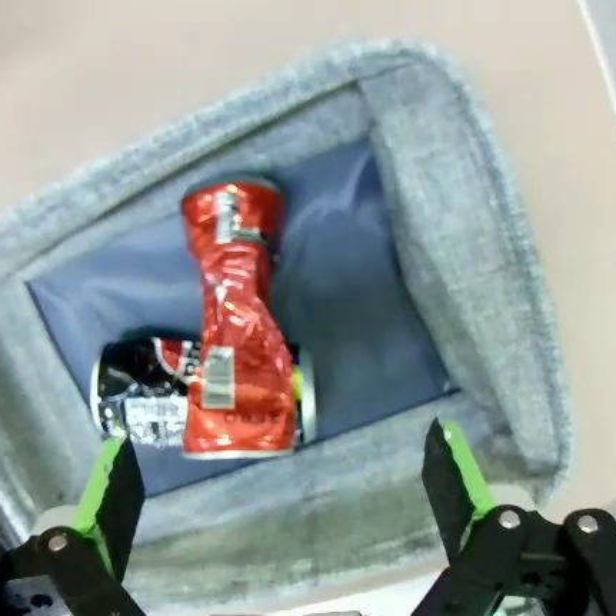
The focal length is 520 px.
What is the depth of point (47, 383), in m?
0.30
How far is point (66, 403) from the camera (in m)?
0.30
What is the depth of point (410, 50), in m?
0.18
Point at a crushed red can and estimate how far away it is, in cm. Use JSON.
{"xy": [242, 399], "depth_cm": 22.0}
